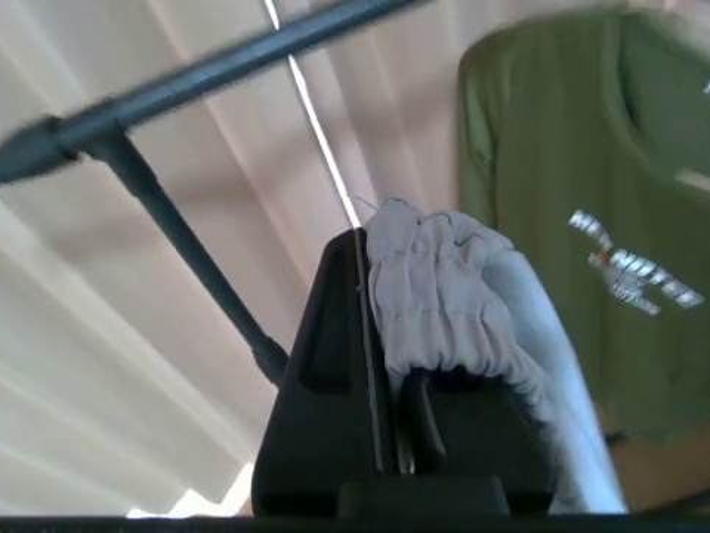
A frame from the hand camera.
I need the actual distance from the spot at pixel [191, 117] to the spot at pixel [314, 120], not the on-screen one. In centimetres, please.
~12.7 cm

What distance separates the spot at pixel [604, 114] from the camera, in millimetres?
~333 mm

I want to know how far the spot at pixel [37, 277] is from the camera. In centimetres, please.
~57.6 cm

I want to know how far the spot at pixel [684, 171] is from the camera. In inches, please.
~12.7 in

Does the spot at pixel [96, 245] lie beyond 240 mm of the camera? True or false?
true

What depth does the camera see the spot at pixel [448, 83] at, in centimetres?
~52.7 cm

